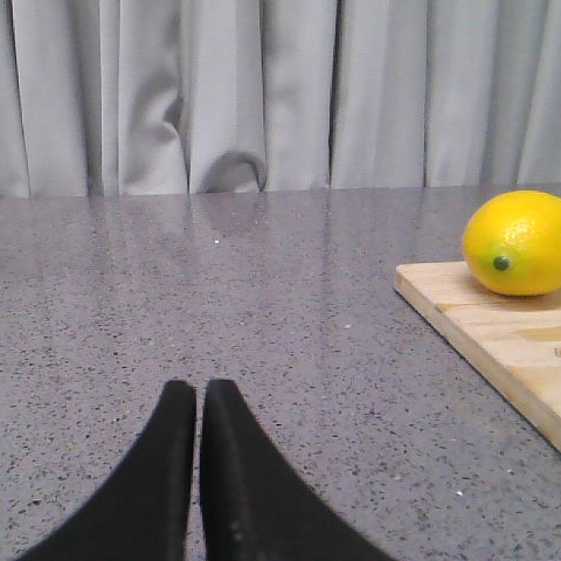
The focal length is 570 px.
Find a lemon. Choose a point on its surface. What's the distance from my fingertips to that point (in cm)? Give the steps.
Where the fingertips would meet: at (198, 420), depth ≈ 11.6 cm
Lemon: at (518, 239), depth ≈ 33.1 cm
Ahead = object depth - fingertip depth = 33.1 - 11.6 = 21.5 cm
Right of the fingertips ≈ 18.1 cm
Down from the fingertips ≈ -4.3 cm
Distance = √(ahead² + right² + down²) = √(21.5² + 18.1² + (-4.3)²) = 28.4 cm
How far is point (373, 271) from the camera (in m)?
0.464
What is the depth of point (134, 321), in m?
0.385
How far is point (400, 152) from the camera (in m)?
0.730
